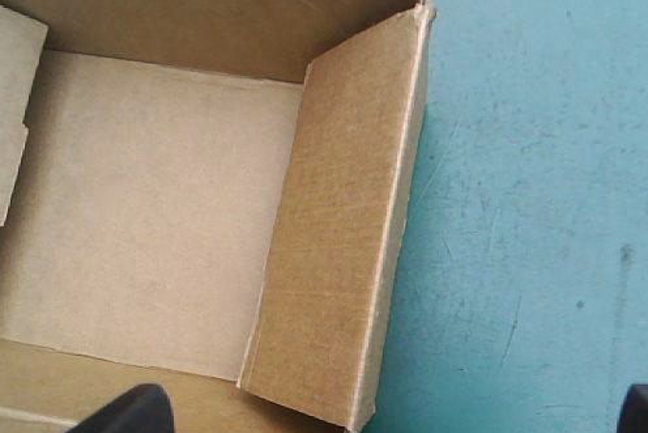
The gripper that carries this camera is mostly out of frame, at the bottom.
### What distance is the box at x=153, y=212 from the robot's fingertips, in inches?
11.6 inches.

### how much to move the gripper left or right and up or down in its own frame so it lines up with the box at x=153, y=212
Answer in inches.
Left by 5.4 inches, then down by 1.3 inches.

